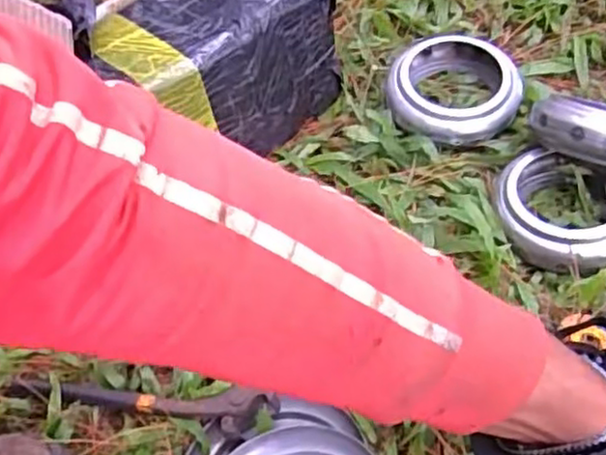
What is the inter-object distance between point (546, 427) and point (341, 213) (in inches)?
5.75

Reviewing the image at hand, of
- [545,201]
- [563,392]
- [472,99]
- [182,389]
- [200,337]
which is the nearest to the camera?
[200,337]

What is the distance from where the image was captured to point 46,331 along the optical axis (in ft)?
0.806

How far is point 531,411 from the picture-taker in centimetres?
29.9

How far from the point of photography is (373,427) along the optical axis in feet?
1.651

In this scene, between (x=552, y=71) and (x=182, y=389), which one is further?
(x=552, y=71)

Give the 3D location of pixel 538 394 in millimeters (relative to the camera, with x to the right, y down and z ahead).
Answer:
(102, 72, 292)

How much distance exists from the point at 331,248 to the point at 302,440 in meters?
0.279

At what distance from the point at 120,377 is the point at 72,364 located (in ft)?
0.146

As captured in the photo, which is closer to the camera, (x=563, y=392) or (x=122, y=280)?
(x=122, y=280)

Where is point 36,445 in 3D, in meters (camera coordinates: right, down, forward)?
(-0.179, 0.147, 0.491)

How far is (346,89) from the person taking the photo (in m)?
0.712

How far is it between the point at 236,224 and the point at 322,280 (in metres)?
0.037

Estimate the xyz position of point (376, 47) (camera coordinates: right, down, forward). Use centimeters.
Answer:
(8.0, -19.6, 74.3)

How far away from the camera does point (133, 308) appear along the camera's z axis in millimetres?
243

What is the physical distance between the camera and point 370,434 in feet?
1.647

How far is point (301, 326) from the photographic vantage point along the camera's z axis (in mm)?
250

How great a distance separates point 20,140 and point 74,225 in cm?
3.0

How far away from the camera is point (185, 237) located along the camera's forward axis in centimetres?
23.1

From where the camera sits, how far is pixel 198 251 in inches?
9.20

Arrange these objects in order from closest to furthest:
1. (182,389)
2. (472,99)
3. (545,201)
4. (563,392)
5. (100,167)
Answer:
(100,167), (563,392), (182,389), (545,201), (472,99)

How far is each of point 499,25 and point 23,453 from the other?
60.8 centimetres
